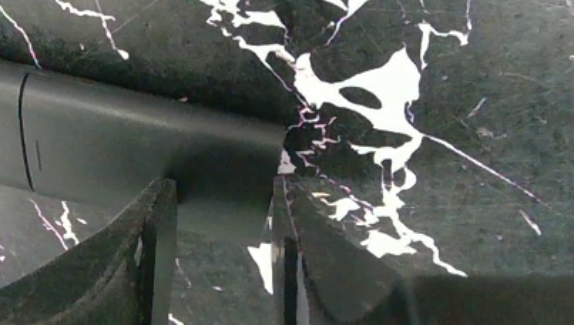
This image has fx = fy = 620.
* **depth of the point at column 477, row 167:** 14.9 cm
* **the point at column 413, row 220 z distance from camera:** 16.3 cm
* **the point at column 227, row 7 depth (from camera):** 13.0 cm
